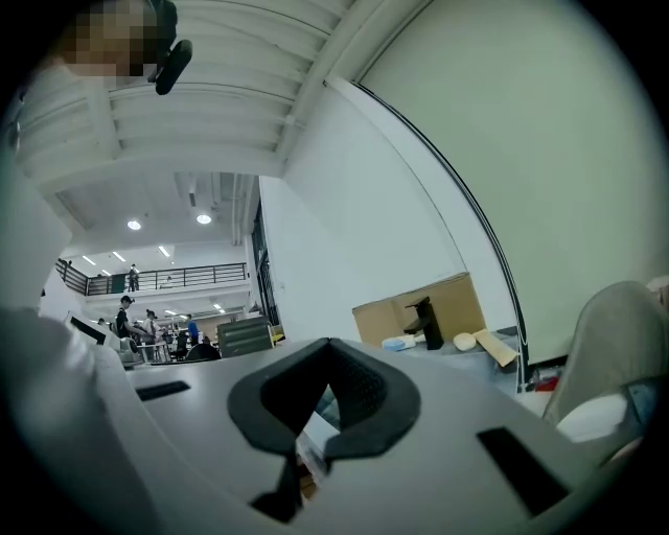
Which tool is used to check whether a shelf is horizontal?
a spirit level
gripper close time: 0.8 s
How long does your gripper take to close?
It takes 0.8 s to close.
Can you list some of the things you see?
gripper, table, cardboard, chairs, people, railing
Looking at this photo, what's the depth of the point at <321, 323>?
1.250 m
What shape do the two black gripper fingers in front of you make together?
They form a rough open ring with angular outer edges.
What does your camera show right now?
A fisheye view shows a black gripper over a pale tabletop in a large white room, with cardboard near the wall and people working in the background.
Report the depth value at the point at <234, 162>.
1.371 m
